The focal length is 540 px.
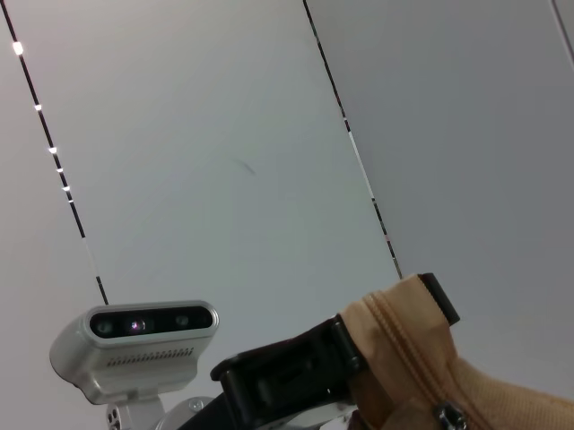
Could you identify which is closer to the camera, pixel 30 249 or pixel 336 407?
pixel 336 407

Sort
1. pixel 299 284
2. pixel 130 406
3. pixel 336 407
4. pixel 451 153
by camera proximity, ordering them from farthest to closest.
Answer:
pixel 299 284, pixel 451 153, pixel 130 406, pixel 336 407

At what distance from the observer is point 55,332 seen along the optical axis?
680mm

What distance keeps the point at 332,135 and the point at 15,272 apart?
0.451 m

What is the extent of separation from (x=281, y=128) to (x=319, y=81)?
0.300 feet

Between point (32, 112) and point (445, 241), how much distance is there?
21.49 inches

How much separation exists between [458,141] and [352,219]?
0.679 ft

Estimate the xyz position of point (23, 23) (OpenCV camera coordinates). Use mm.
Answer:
(-341, -245, 695)

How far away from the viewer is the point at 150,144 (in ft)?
2.364

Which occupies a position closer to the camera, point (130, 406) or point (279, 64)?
point (130, 406)

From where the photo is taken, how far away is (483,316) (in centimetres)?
66.6

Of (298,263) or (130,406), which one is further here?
(298,263)

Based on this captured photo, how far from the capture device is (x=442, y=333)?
17.6 centimetres

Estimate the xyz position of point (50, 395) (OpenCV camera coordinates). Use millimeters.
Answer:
(-298, 221, 675)

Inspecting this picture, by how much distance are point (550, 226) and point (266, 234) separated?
0.354 meters

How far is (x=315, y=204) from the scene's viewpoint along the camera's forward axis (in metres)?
0.767

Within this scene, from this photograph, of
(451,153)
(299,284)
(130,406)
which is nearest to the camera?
(130,406)

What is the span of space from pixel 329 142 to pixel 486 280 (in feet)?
0.935

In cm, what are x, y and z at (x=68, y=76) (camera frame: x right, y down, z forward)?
(-28.8, -18.0, 70.3)

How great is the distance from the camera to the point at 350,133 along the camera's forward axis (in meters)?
0.787

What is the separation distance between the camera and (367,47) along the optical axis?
27.96 inches

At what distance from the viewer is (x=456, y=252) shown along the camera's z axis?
0.680 meters

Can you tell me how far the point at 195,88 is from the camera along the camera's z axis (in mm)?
739
